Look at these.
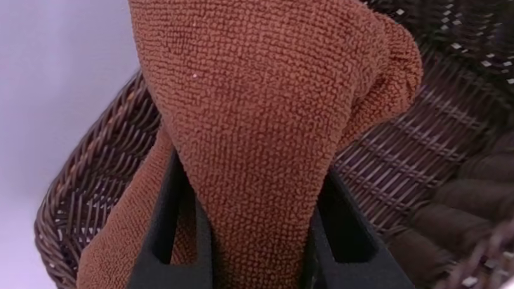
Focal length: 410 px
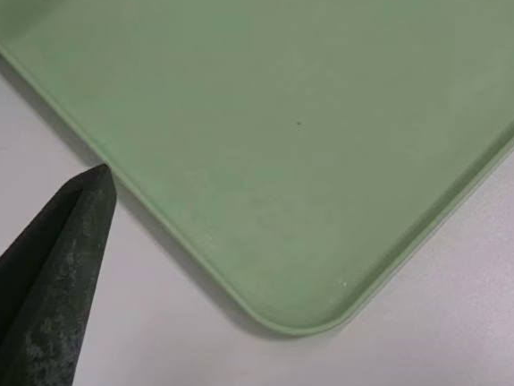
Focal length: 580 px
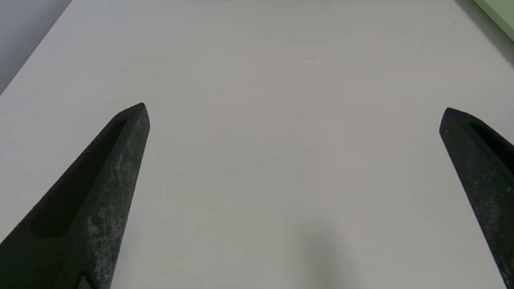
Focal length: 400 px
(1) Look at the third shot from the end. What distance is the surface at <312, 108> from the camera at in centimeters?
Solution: It's roughly 8.7 cm from the lens.
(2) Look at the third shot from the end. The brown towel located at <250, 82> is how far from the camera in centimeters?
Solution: I'd say 8.6 cm.
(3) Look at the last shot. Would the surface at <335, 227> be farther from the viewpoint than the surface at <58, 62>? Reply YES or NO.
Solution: NO
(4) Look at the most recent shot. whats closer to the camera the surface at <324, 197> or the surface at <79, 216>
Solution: The surface at <79, 216>, it seems.
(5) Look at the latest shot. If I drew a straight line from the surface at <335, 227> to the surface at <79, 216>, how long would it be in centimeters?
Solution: My estimate is 15.0 cm.
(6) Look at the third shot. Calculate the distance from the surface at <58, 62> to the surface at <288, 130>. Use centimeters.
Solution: They're about 25.7 cm apart.
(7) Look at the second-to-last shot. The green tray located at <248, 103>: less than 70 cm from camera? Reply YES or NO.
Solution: YES
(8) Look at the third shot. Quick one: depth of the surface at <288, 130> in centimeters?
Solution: Depth: 26.4 cm.
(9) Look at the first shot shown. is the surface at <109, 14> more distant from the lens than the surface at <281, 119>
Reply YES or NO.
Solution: YES
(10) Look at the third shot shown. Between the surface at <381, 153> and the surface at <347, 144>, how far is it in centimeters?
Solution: About 2.1 cm apart.
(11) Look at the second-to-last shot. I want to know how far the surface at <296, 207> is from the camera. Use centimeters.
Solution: Its depth is about 28.9 cm.
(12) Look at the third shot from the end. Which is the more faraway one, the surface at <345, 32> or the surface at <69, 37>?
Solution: The surface at <69, 37> is farther.
